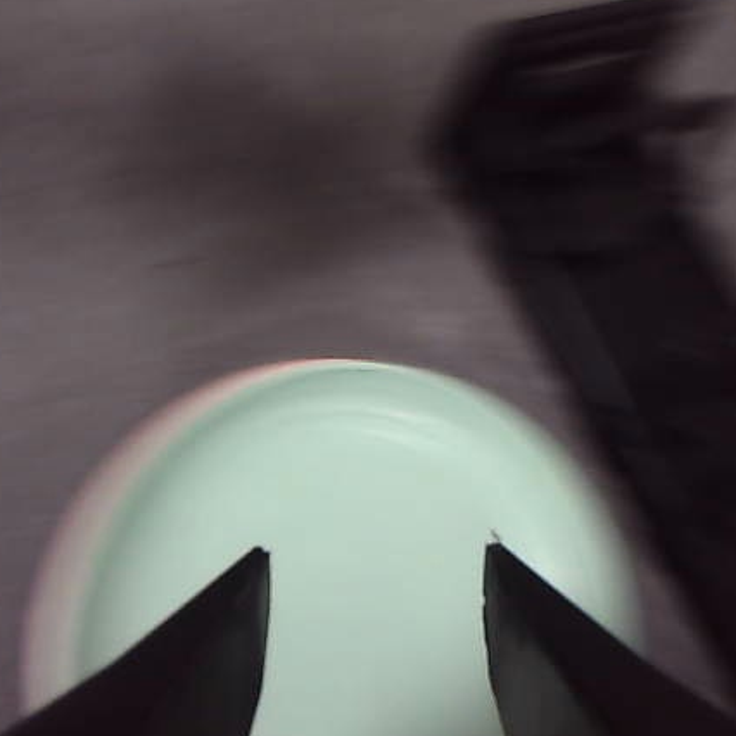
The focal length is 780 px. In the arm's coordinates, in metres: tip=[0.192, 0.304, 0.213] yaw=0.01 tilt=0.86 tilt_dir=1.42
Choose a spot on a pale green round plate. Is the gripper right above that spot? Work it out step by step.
Pale green round plate: pixel (374, 474)
Going straight down, the gripper lands at: (271, 693)
Gap right in the image ≈ 0.036 m
Gap up in the image ≈ 0.087 m
Image right, in the arm's axes = (cos(yaw), sin(yaw)) = (cos(0.01), sin(0.01)) = (1.000, 0.010)
Image up, in the arm's axes = (-sin(yaw), cos(yaw)) = (-0.010, 1.000)
Move = gap right × image right + gap up × image up = 0.036 × (1.000, 0.010) + 0.087 × (-0.010, 1.000) = (0.035, 0.087) m
New position = tip + move = (0.192, 0.304) + (0.035, 0.087) = (0.227, 0.391) m
Distance to move = √(0.035² + 0.087²) = 0.094 m
Lined up (within 0.02 m)? 0.094 ≥ 0.02, so no
